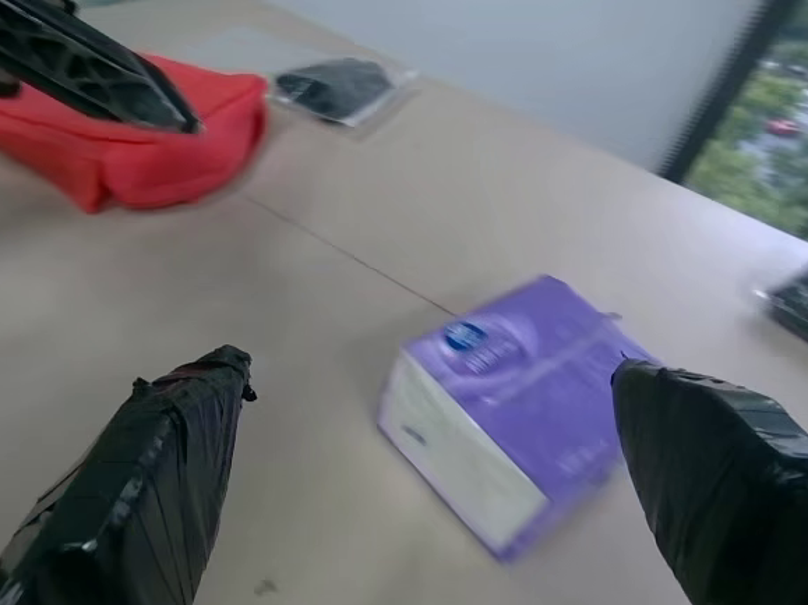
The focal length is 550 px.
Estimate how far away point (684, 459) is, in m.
0.08
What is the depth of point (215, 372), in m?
0.09
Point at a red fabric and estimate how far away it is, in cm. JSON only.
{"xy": [99, 161], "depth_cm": 32.6}
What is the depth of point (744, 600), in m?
0.07
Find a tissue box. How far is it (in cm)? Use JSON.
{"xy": [496, 404], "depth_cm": 21.3}
